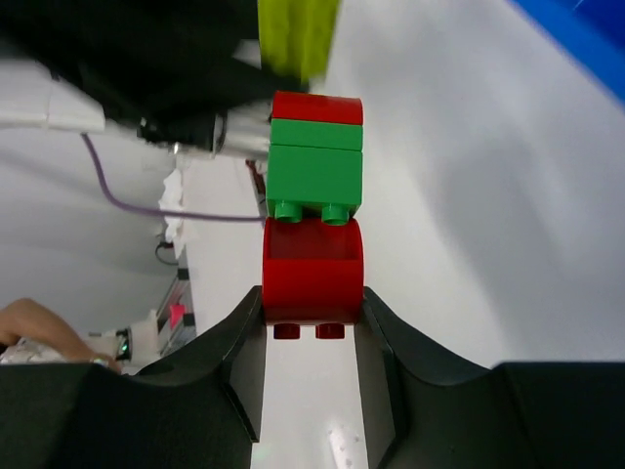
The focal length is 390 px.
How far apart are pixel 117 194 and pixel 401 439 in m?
1.235

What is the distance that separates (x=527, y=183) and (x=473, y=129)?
59 millimetres

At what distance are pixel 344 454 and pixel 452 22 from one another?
40.2cm

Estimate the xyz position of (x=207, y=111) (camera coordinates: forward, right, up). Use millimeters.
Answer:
(194, -57, 64)

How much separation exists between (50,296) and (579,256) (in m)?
1.756

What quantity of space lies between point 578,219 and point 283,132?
18.4 cm

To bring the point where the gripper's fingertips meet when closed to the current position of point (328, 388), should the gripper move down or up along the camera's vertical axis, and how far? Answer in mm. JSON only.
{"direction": "down", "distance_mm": 139}

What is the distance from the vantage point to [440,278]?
29.6 cm

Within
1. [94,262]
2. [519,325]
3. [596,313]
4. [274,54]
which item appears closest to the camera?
[274,54]

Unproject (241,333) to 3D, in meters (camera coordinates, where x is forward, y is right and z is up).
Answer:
(0.096, -0.019, -0.024)

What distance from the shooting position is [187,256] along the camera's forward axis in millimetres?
889

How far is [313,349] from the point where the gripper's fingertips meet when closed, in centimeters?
30.4

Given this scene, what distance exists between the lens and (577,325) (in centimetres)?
21.6

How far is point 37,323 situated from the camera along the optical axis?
917 millimetres

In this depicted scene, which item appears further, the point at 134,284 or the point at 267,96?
the point at 134,284

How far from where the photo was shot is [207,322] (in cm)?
75.3

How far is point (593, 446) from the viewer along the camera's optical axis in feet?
0.098

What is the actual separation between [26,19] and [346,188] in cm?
13.1

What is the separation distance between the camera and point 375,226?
0.360m

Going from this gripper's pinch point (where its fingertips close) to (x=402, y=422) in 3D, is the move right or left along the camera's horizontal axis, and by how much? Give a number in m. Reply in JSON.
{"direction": "right", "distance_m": 0.018}

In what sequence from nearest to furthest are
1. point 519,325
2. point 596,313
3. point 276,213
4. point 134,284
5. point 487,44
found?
point 276,213 → point 596,313 → point 519,325 → point 487,44 → point 134,284

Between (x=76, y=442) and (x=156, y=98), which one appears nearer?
(x=76, y=442)

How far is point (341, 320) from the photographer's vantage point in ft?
0.423

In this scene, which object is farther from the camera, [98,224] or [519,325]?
[98,224]

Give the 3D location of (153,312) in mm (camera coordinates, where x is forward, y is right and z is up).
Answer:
(1070, -464, -204)

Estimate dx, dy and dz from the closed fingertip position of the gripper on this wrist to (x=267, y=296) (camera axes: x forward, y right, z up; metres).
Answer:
(-0.027, -0.014, 0.003)

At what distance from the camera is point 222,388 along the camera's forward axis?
2.66 inches
